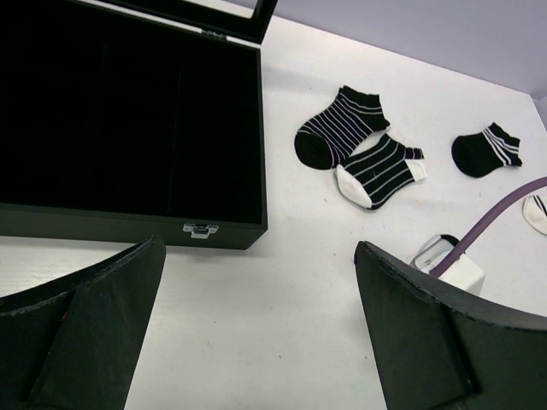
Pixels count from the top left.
Q: Provide the 3D position vector of the latch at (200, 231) in the camera's frame, axes x right, y down, z forward, in inches.
A: (-2.6, 0.9, 12.3)
Q: Give the 3D coordinates of the sock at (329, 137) relative to the camera origin, in inches, with the axis convention x right, y down, z forward.
A: (3.3, -4.1, 19.5)
